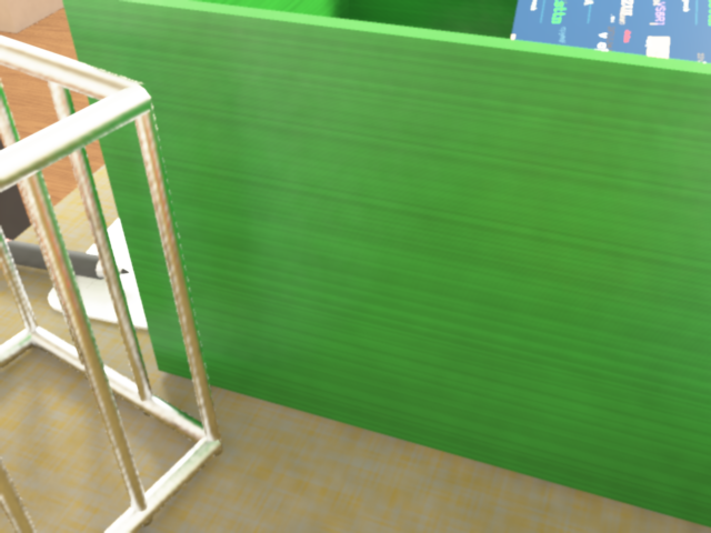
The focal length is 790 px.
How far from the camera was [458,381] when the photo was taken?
371mm

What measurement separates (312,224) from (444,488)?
151mm

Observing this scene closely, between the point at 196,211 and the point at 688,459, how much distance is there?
0.249 metres

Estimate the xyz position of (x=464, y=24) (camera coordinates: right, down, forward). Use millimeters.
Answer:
(80, -176, 572)

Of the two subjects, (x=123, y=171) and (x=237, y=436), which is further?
(x=237, y=436)

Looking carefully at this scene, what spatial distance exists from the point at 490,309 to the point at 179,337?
0.181m

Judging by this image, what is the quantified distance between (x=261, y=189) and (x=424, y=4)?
293 millimetres

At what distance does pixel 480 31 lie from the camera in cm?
57.0

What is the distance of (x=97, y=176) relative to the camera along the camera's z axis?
2.074 ft

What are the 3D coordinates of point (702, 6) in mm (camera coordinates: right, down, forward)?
(157, -118, 356)

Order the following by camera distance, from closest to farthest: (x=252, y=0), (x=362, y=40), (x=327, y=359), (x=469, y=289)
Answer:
(x=362, y=40) < (x=469, y=289) < (x=327, y=359) < (x=252, y=0)

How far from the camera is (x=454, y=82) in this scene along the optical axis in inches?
11.03

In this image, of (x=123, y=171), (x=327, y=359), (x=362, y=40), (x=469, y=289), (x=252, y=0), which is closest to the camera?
(x=362, y=40)

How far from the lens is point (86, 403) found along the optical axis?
44.2cm

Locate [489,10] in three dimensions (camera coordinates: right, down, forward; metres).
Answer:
(0.095, -0.182, 0.559)

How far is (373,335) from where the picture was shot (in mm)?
374

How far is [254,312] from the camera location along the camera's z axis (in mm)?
395

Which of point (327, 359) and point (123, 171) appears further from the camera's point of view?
point (327, 359)

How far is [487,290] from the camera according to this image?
332mm

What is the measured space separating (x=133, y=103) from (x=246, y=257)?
0.111 meters

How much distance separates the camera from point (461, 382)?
371mm

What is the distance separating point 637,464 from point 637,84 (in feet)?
0.612
